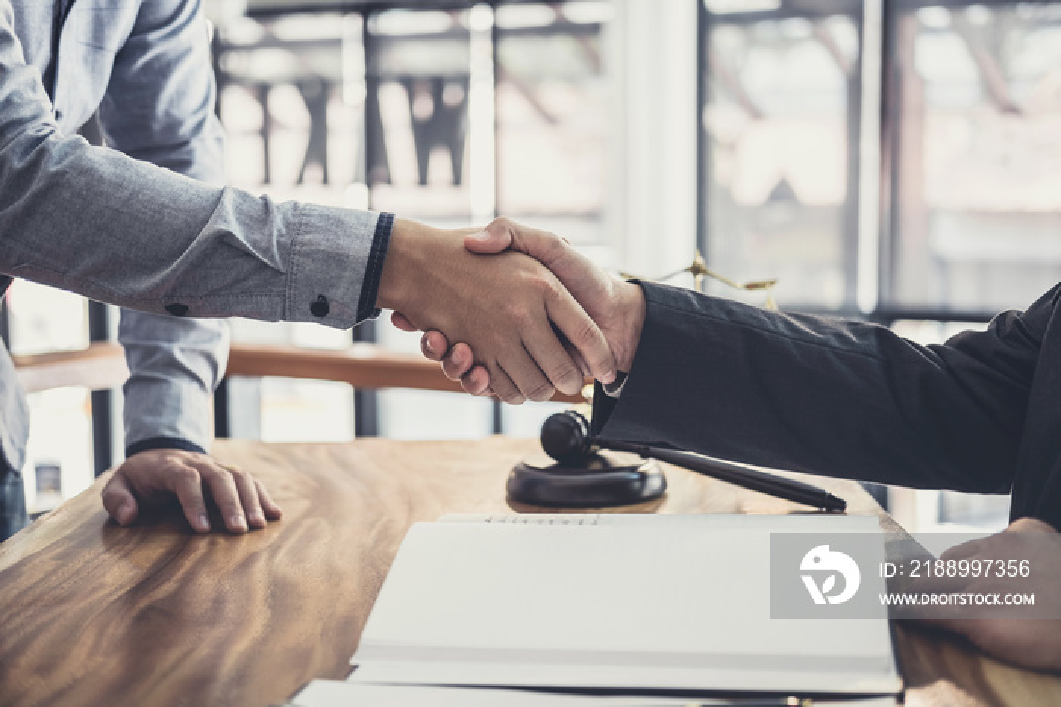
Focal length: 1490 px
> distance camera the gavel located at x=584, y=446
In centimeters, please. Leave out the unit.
110.7
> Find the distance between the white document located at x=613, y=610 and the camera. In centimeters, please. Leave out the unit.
82.4
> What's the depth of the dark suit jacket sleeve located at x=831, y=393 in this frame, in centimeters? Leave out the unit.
104.3
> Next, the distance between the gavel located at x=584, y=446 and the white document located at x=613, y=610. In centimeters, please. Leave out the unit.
29.3
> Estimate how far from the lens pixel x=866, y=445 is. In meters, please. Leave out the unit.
1.042
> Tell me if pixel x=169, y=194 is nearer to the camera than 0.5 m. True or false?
false
